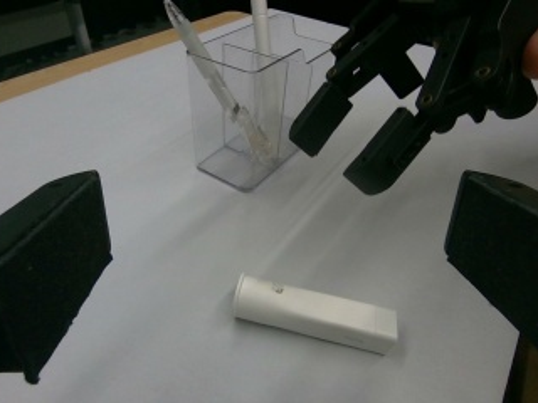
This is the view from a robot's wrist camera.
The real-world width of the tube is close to 0.9 inches.
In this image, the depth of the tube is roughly 7.8 inches.
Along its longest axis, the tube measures 3.5 inches.
